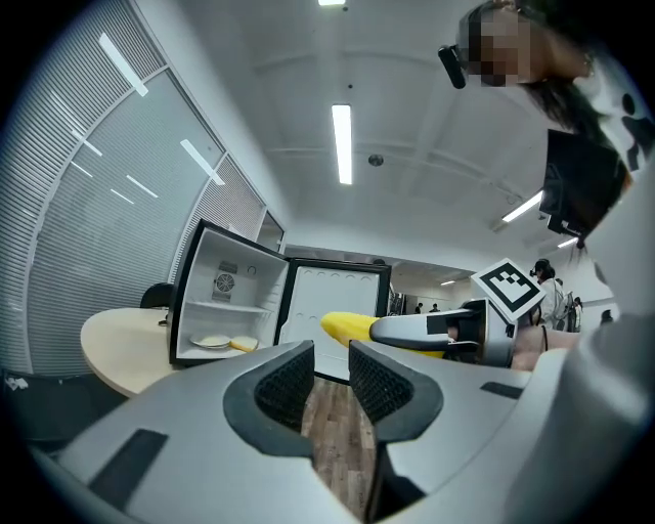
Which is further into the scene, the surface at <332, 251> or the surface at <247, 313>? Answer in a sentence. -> My answer is the surface at <332, 251>.
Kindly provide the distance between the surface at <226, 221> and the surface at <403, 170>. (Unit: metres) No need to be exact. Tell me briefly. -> Best guess: 3.1 metres.
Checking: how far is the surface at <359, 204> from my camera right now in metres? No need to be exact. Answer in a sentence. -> The depth is 3.2 metres.
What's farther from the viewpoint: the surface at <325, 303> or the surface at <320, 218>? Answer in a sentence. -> That would be the surface at <320, 218>.
